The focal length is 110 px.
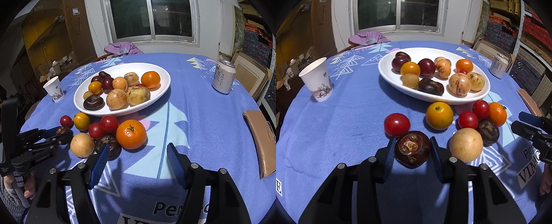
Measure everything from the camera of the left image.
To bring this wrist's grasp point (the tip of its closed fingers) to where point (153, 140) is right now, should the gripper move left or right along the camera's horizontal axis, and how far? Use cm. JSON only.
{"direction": "right", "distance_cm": 2.4}

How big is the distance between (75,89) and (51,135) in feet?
0.767

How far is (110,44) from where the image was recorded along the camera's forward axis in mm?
949

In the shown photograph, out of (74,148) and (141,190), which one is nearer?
(141,190)

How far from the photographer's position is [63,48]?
1.067 meters

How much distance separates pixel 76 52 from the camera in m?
0.880

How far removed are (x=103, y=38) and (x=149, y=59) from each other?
1.127 m

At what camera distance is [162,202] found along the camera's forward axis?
0.099m

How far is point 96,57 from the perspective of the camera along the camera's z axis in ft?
4.063

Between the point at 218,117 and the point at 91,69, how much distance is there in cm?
57.7

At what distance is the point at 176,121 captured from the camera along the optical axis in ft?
0.620

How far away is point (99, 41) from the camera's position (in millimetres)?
1097

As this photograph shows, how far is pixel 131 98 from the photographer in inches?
7.44

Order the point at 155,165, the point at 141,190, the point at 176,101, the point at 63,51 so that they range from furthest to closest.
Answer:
1. the point at 63,51
2. the point at 176,101
3. the point at 155,165
4. the point at 141,190

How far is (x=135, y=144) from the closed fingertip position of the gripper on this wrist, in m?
0.016

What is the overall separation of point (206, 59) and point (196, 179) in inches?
22.61

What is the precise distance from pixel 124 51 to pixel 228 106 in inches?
41.04

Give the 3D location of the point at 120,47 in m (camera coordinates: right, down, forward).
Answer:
(-0.197, -0.742, 0.927)

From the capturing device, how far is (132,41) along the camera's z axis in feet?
3.868

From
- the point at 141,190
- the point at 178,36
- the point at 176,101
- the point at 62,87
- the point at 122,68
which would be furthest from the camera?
the point at 178,36

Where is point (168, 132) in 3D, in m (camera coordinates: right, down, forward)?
(0.051, 0.026, 0.177)

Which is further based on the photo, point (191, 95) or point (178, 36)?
point (178, 36)

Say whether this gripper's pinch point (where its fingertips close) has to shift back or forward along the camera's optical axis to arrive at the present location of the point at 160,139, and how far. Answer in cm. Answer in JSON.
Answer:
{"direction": "forward", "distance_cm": 4.1}

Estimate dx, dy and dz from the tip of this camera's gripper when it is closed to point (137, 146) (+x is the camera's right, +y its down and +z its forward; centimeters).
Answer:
(-0.3, 0.5, 1.9)

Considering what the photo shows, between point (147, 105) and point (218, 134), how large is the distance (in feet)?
0.476

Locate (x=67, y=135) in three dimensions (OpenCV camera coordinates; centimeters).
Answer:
(-14.1, 3.5, 17.3)

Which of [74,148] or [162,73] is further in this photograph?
[162,73]
